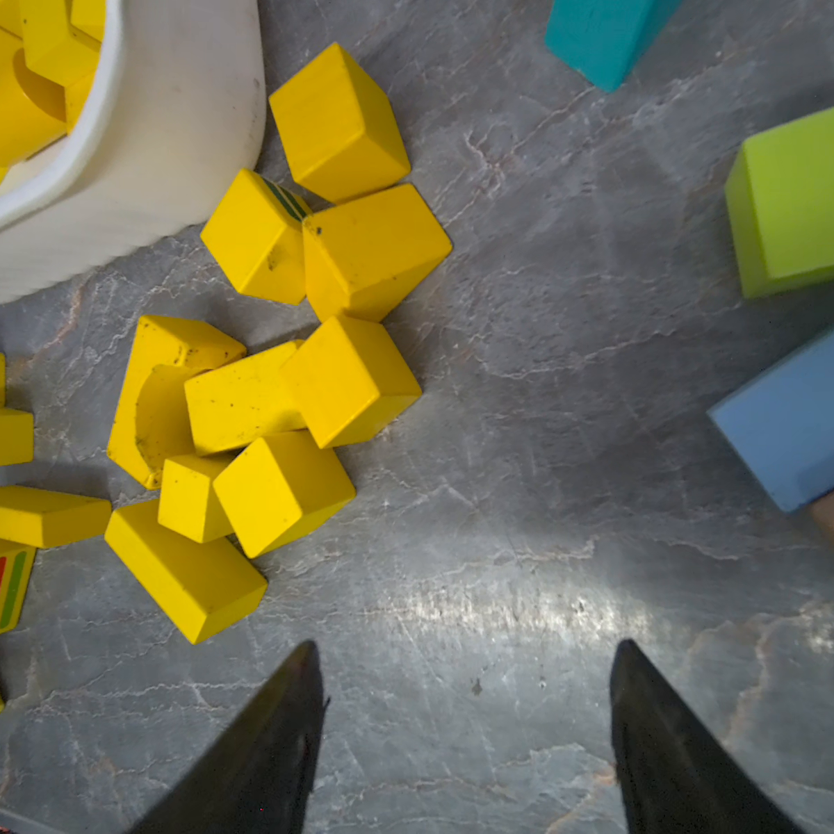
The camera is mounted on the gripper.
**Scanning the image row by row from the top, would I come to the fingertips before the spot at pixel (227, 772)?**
Yes.

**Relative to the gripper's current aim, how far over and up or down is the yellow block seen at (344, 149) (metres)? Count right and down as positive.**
[-0.037, -0.089]

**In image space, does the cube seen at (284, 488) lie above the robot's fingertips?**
Yes.

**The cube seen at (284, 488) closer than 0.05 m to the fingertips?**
No.

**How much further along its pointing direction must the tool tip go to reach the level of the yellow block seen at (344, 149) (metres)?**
0.098

